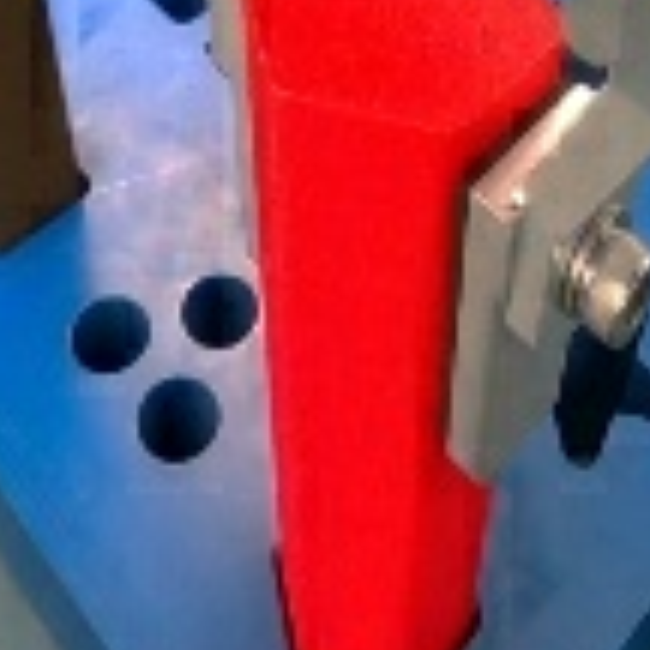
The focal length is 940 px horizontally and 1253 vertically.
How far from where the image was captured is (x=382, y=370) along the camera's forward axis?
13.2cm

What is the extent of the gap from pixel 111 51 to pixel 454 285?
188 millimetres

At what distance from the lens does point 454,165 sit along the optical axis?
0.372ft

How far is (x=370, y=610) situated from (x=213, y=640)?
38 mm

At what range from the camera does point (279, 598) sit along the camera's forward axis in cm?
18.9

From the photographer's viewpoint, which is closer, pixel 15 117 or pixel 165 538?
pixel 165 538

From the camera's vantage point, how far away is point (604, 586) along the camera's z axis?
0.192m

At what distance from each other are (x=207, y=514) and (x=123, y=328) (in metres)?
0.055

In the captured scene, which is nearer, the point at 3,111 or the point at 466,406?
the point at 466,406

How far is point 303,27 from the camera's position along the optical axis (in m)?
0.121

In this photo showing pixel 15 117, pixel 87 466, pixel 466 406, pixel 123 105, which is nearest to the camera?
pixel 466 406

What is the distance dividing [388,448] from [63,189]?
0.449ft

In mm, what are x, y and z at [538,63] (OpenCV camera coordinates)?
(26, -24, 118)

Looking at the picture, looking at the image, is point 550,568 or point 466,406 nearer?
point 466,406

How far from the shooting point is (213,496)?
0.203 meters

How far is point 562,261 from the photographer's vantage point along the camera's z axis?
113mm

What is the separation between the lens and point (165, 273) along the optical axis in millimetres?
238

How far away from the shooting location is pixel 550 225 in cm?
11.1

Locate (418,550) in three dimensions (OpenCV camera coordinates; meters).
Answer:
(0.016, 0.028, 0.154)

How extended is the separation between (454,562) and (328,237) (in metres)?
0.062

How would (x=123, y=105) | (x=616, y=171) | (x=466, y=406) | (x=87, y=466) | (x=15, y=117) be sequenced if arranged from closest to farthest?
1. (x=616, y=171)
2. (x=466, y=406)
3. (x=87, y=466)
4. (x=15, y=117)
5. (x=123, y=105)

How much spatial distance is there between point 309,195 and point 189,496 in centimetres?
9.5

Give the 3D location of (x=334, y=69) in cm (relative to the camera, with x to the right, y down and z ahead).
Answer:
(0.1, -2.3, 11.6)
